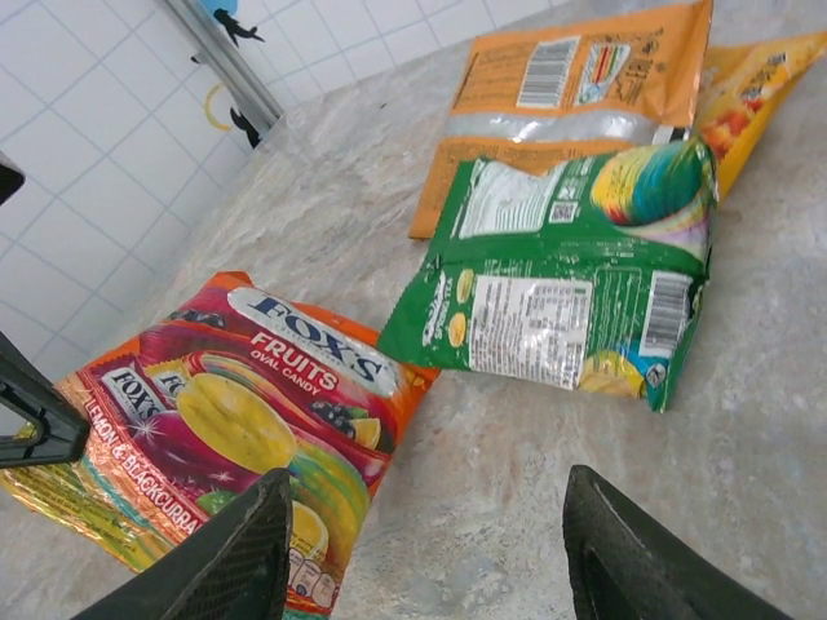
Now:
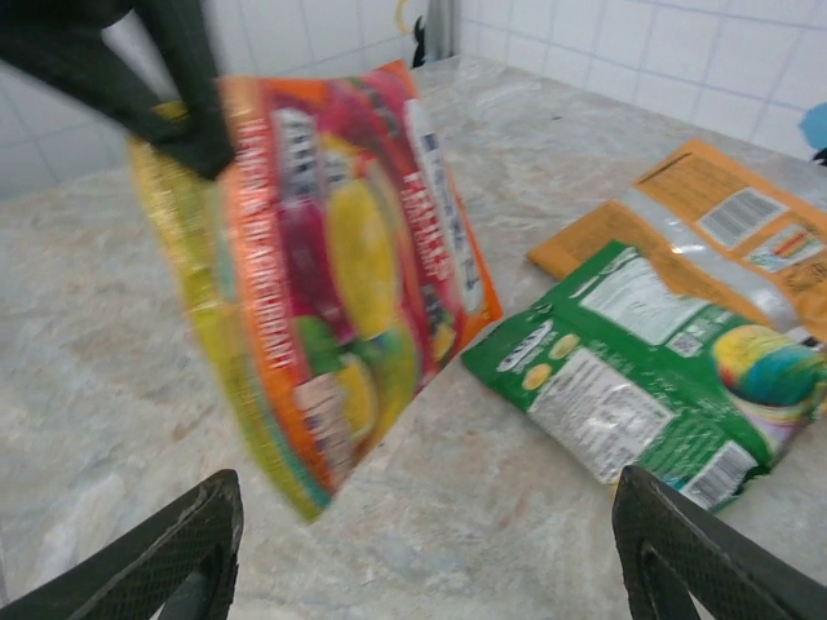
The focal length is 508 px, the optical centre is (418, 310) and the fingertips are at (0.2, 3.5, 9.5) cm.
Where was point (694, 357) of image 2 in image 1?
[577, 217]
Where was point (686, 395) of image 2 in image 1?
[591, 257]
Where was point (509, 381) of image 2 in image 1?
[438, 350]
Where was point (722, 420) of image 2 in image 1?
[634, 257]
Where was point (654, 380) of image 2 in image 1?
[556, 262]
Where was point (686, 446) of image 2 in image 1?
[619, 304]
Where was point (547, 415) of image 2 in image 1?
[486, 359]
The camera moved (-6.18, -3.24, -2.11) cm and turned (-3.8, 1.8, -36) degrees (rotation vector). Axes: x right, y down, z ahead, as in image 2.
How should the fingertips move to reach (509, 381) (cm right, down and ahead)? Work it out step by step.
In image 1: (438, 350)
Lens distortion: small
Corrected for the turn = (438, 350) rotated by (3.8, -1.8, 36) degrees = (406, 318)
Parallax in x = 406 − 509 = -103 px
Pixels from centre = 406 − 418 = -12 px
Depth = (focal length × move right − pixels from centre × move ahead) / parallax = (508 × (-6.18) − (-12) × (-2.11)) / (-103) = (-3139.44 − 25.32) / (-103) = -3164.76 / (-103) = 30.7 cm
Right of the camera = (x − centre x) × depth / focal length = (509 − 418) × 30.7 / 508 = 5.5 cm
Down from the camera = (y − centre y) × depth / focal length = (381 − 310) × 30.7 / 508 = 4.3 cm
From the fingertips = (right, down, depth) − fingertips = (5.5, 4.3, 30.7) − (0.2, 3.5, 9.5) = (5.3, 0.8, 21.2) cm
Between the fingers? no
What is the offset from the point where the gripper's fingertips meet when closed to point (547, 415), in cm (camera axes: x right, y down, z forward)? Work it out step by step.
In image 1: (486, 359)
Lens distortion: small
Corrected for the turn = (486, 359) rotated by (3.8, -1.8, 36) degrees = (439, 353)
Parallax in x = 439 − 547 = -108 px
Pixels from centre = 439 − 418 = 21 px
Depth = (focal length × move right − pixels from centre × move ahead) / parallax = (508 × (-6.18) − 21 × (-2.11)) / (-108) = (-3139.44 − (-44.31)) / (-108) = -3095.13 / (-108) = 28.7 cm
Right of the camera = (x − centre x) × depth / focal length = (547 − 418) × 28.7 / 508 = 7.3 cm
Down from the camera = (y − centre y) × depth / focal length = (415 − 310) × 28.7 / 508 = 5.9 cm
From the fingertips = (right, down, depth) − fingertips = (7.3, 5.9, 28.7) − (0.2, 3.5, 9.5) = (7.1, 2.4, 19.2) cm
Between the fingers? no
